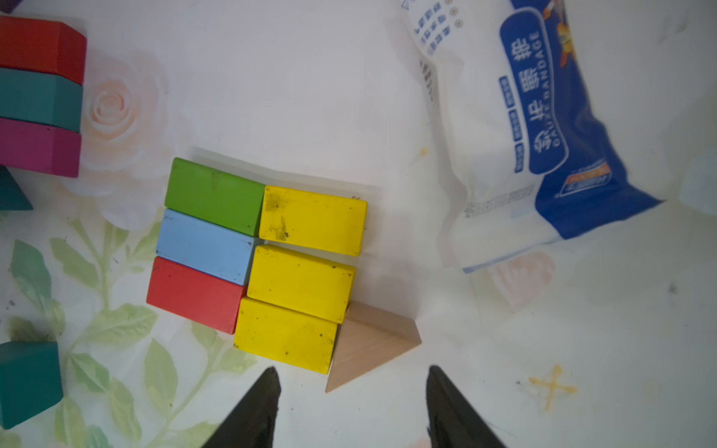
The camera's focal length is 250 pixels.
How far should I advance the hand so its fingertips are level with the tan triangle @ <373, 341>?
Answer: 3.2 cm
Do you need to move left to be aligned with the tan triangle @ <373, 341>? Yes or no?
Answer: no
